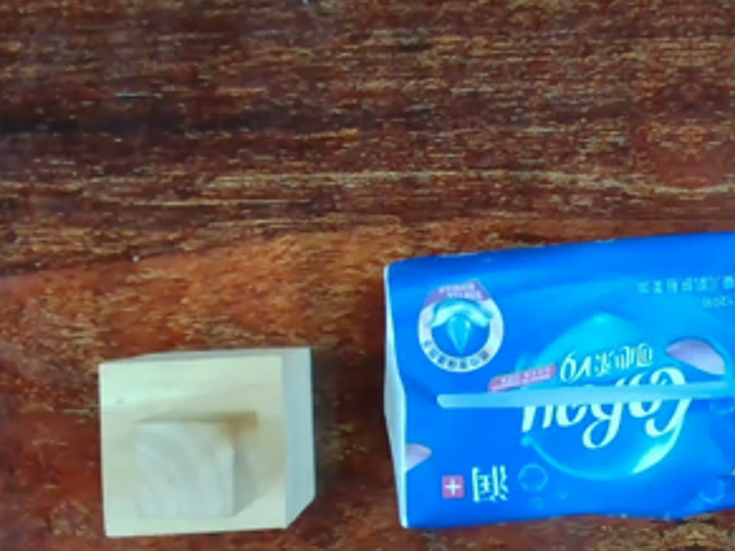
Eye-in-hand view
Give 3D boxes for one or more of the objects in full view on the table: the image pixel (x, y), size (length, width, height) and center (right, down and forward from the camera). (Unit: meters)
wooden block: [200, 441], [0.066, 0.058, 0.092], [-0.053, 0.056, 0.409] m

